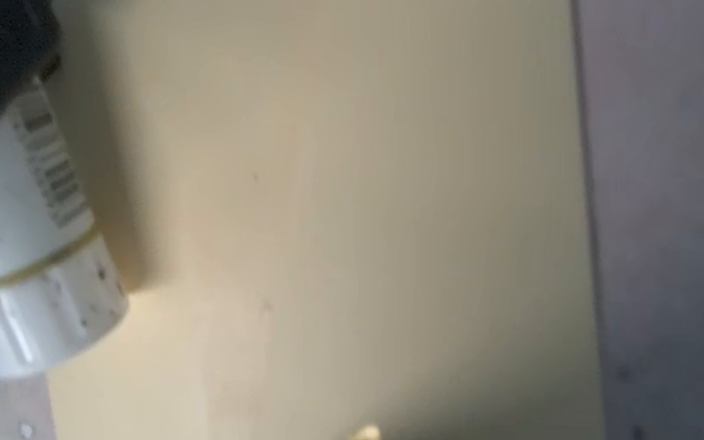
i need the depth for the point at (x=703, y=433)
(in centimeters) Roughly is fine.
about 8 centimeters
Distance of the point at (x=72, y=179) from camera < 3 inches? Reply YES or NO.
NO
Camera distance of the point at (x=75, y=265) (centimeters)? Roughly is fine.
about 9 centimeters
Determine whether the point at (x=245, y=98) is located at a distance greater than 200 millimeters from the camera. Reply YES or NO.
NO
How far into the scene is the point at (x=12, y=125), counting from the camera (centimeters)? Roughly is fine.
about 8 centimeters
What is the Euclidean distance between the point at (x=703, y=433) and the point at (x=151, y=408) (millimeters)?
about 92 millimeters
